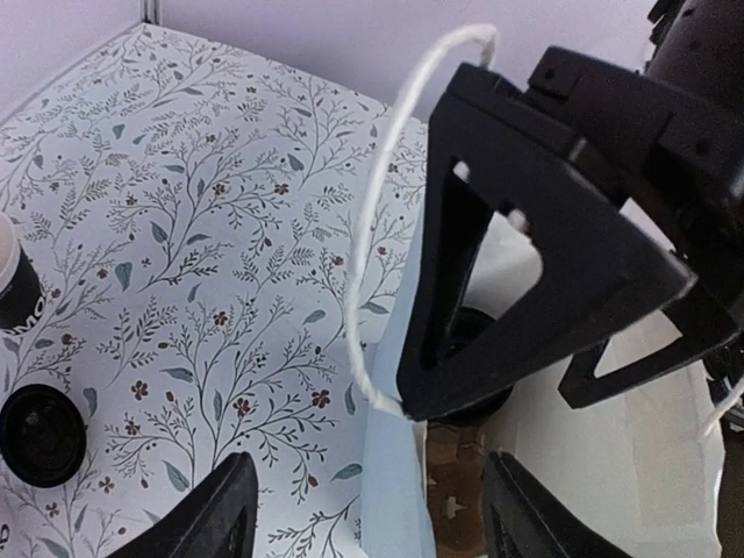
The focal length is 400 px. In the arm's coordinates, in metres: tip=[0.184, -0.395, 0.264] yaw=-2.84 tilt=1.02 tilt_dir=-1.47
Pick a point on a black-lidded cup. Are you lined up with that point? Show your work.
Black-lidded cup: at (29, 293)
Going straight down, the gripper lands at: (277, 482)
Gap right in the picture: about -0.247 m
Gap up in the picture: about 0.116 m
Picture right, in the arm's axes = (cos(yaw), sin(yaw)) = (cos(-2.84), sin(-2.84)) = (-0.955, -0.297)
Picture up, in the arm's axes = (-sin(yaw), cos(yaw)) = (0.297, -0.955)
Move = gap right * picture right + gap up * picture up = -0.247 * (-0.955, -0.297) + 0.116 * (0.297, -0.955) = (0.270, -0.037) m
Target = tip + move = (0.184, -0.395) + (0.270, -0.037) = (0.454, -0.432) m
Length of the move = sqrt(0.270^2 + (-0.037)^2) = 0.273 m
Lined up (within 0.02 m)? 0.273 >= 0.02, so no
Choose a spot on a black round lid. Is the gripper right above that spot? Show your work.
Black round lid: at (42, 429)
Going straight down, the gripper lands at: (277, 482)
Gap right in the picture: about -0.223 m
Gap up in the picture: about 0.008 m
Picture right, in the arm's axes = (cos(yaw), sin(yaw)) = (cos(-2.84), sin(-2.84)) = (-0.955, -0.297)
Picture up, in the arm's axes = (-sin(yaw), cos(yaw)) = (0.297, -0.955)
Move = gap right * picture right + gap up * picture up = -0.223 * (-0.955, -0.297) + 0.008 * (0.297, -0.955) = (0.215, 0.059) m
Target = tip + move = (0.184, -0.395) + (0.215, 0.059) = (0.399, -0.336) m
Length of the move = sqrt(0.215^2 + 0.059^2) = 0.223 m
Lined up (within 0.02 m)? 0.223 >= 0.02, so no
